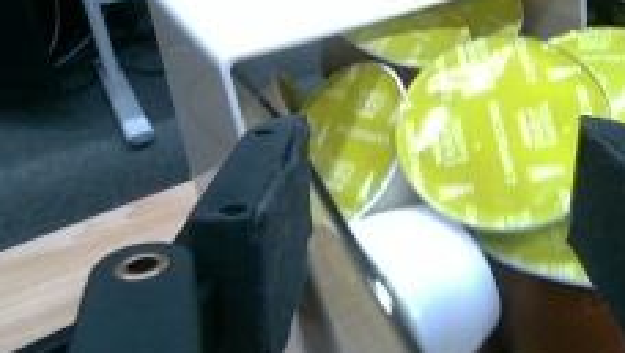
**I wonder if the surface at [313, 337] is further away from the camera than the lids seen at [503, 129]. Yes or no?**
Yes

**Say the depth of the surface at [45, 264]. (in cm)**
44.6 centimeters

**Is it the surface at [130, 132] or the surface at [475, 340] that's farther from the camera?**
The surface at [130, 132]

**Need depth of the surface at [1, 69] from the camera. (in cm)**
159.1 centimeters

